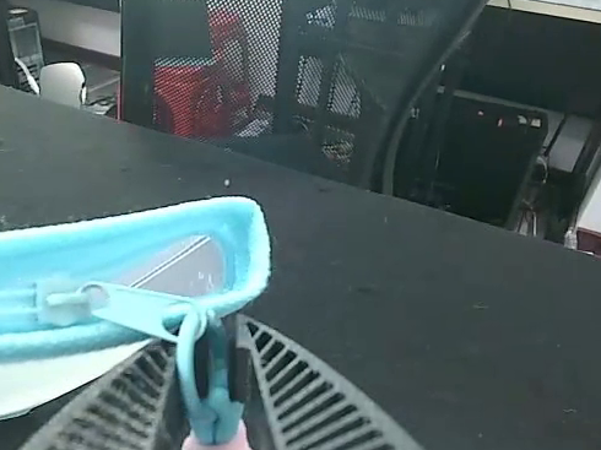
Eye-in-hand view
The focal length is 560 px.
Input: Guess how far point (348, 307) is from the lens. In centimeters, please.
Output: It's 34.1 centimeters away.
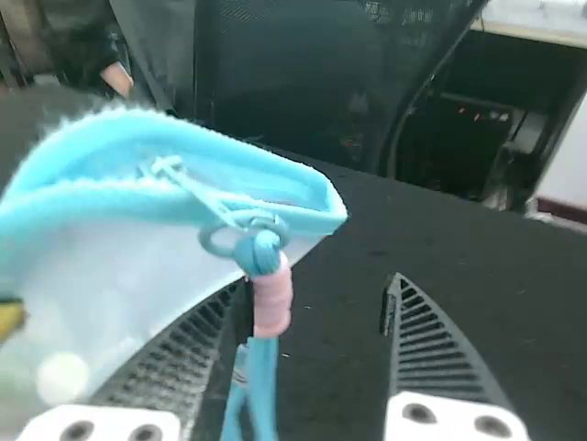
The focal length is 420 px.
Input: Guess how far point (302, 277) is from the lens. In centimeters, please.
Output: It's 33.4 centimeters away.
